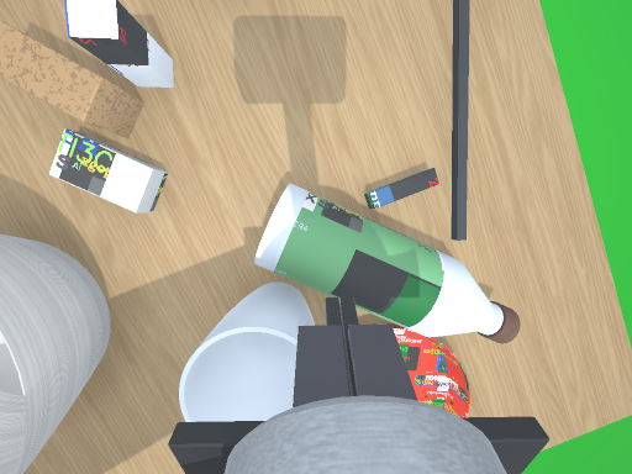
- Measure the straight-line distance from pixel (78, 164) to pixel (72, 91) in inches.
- 2.0 inches.
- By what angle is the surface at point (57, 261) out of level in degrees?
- 71°.
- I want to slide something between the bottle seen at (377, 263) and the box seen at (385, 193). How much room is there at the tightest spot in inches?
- 0.5 inches.
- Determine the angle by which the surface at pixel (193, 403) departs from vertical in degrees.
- 1°.
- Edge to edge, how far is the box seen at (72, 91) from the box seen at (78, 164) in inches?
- 0.4 inches.
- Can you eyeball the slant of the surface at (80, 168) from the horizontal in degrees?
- 0°.
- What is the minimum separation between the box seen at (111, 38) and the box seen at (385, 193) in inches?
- 7.0 inches.
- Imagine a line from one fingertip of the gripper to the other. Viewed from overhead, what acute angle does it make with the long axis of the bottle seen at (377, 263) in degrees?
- 25°.
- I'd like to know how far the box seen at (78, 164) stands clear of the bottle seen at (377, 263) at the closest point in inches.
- 3.9 inches.
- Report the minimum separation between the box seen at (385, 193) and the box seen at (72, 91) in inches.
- 7.7 inches.
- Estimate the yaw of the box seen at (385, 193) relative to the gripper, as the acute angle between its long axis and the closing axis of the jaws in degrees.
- 20°.
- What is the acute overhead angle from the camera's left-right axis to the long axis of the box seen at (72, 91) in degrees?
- 29°.
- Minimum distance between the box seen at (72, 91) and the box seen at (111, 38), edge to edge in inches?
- 0.4 inches.
